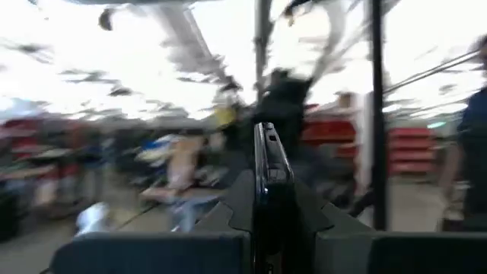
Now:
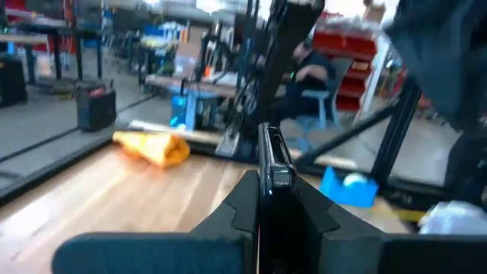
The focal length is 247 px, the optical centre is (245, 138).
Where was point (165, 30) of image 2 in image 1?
[161, 143]
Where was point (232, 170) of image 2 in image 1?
out of view
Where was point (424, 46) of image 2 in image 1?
moved
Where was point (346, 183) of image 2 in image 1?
out of view
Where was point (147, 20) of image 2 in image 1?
[145, 136]
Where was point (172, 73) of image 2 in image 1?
[166, 184]
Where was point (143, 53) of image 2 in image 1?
[140, 167]
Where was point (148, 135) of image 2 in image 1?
hidden
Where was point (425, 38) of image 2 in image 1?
moved
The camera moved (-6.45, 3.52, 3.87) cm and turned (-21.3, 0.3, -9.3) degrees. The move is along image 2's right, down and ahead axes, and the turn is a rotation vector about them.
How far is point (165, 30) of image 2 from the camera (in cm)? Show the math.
Same point in image 1: (161, 143)
Lens distortion: small
With the camera's turn undone = (161, 143) rotated by (21.3, -0.3, 9.3) degrees = (161, 32)
Disparity in x = 161 − 165 = -4 px, too small to triangulate
Depth ≈ 453.2 cm
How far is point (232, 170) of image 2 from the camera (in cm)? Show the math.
Same point in image 1: out of view, so can't triangulate
Depth ≈ 65.8 cm
